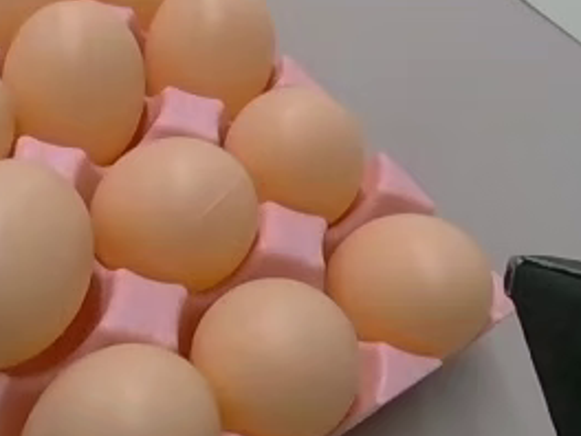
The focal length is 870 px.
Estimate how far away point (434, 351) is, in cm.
21.0
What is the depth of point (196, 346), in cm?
19.3
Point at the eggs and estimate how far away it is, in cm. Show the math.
Location: (75, 75)
Opposite edges: (7, 51), (143, 96)
Span in the image = sqrt((143 - 7)**2 + (96 - 51)**2) = 143 px
Actual span ~ 3.9 cm
Distance = focal length * actual span / span in the image = 870 * 3.9 / 143 = 23.7 cm
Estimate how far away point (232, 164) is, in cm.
21.9
